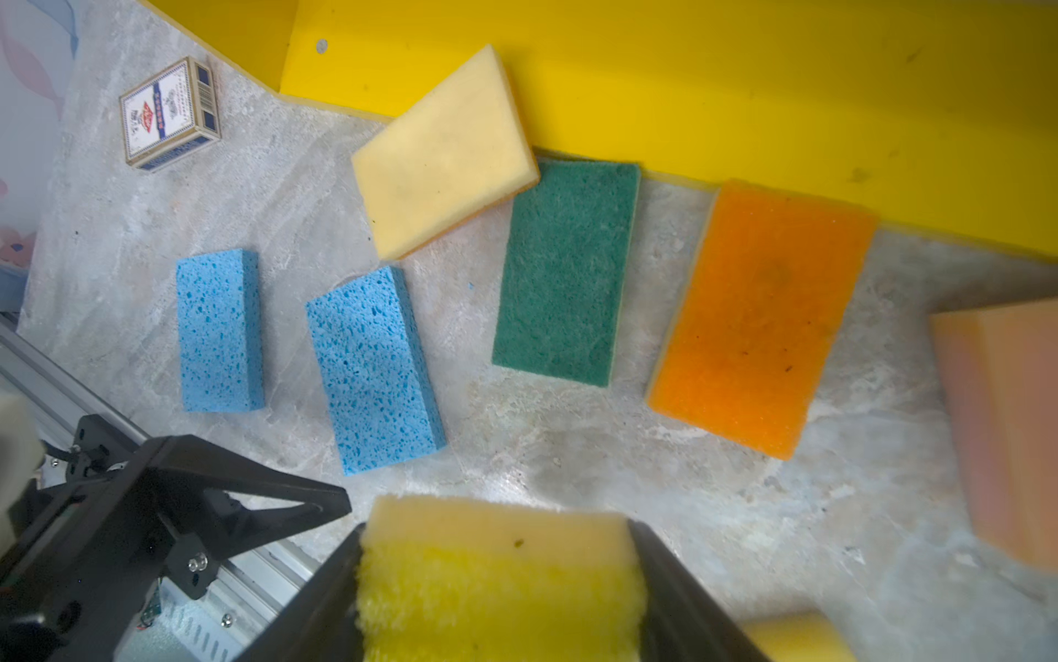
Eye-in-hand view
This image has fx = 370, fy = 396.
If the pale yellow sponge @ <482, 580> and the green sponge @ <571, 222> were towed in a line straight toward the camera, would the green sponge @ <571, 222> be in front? no
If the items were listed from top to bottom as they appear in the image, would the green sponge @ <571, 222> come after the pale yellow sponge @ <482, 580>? no
